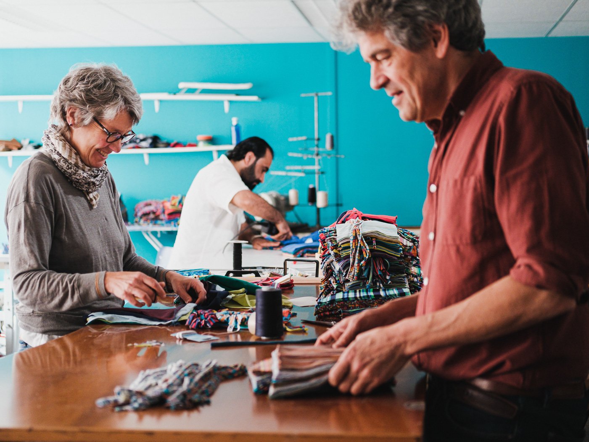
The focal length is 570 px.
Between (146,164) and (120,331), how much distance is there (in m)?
5.02

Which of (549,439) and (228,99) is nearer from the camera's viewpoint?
(549,439)

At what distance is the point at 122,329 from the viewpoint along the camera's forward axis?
1.72 meters

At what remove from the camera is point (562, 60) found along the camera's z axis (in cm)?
608

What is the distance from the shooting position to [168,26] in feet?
18.3

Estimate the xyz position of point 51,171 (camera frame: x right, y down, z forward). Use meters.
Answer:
(-0.80, -0.16, 1.87)

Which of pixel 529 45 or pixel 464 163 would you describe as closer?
pixel 464 163

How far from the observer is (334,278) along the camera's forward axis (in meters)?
1.88

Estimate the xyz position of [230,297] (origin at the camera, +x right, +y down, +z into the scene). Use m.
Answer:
(-0.23, 0.27, 2.03)

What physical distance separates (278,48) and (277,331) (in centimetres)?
520

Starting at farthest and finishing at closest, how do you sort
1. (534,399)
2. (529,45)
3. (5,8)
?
(529,45) → (5,8) → (534,399)

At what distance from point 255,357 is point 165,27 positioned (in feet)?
16.1

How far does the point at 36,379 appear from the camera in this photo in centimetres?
127

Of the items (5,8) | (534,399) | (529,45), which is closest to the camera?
(534,399)

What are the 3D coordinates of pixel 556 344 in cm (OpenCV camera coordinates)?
(48, 23, 105)

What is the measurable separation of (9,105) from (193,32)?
2.44 m

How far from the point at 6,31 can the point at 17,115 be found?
3.59 feet

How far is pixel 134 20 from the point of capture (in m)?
5.36

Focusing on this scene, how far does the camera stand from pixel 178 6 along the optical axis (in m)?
4.92

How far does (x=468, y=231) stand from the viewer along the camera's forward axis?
3.44 feet

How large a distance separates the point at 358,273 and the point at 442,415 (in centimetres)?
76

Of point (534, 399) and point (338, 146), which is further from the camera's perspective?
point (338, 146)

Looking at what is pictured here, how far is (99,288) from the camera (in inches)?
66.0
